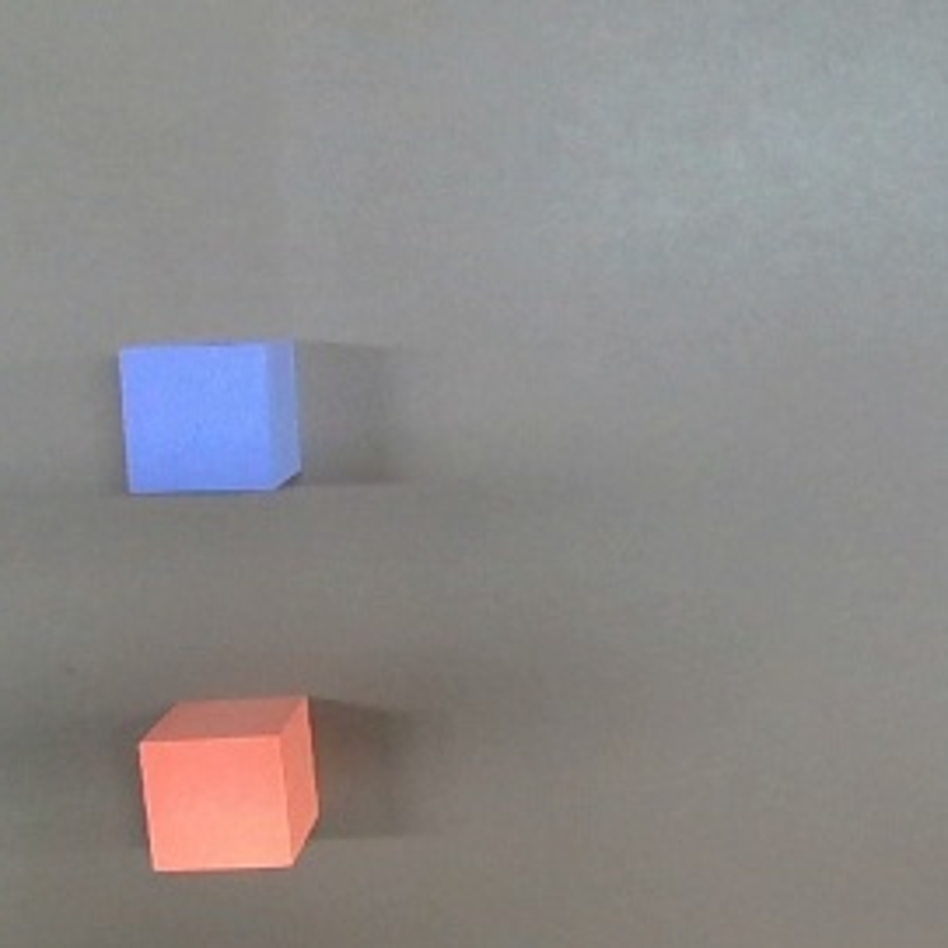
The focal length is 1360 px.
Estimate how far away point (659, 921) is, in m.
0.656
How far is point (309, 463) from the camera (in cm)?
61.6
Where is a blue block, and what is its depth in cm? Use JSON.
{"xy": [208, 411], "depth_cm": 55.4}
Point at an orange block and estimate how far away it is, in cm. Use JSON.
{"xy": [232, 802], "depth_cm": 58.4}
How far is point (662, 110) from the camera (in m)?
0.585
